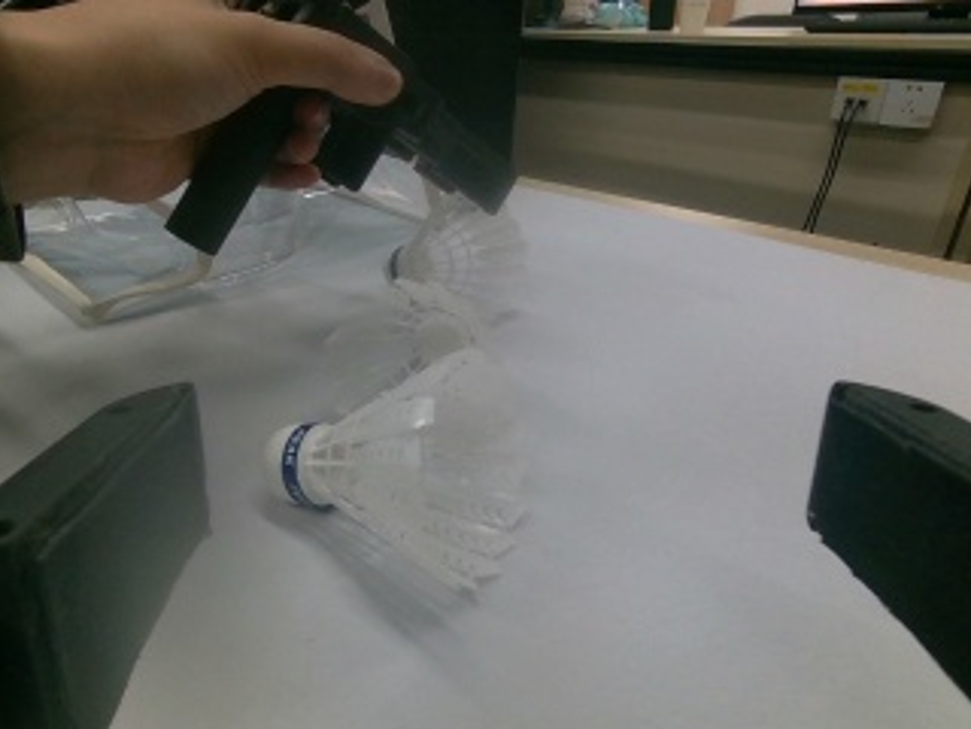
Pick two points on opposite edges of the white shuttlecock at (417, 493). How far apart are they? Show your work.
Real size ≈ 5.6 cm
Edge pixels: (375, 401), (459, 586)
Apparent size = √((459 − 375)² + (586 − 401)²) = 203 px
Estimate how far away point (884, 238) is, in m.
1.385
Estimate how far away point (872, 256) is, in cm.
46.1
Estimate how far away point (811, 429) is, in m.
0.246
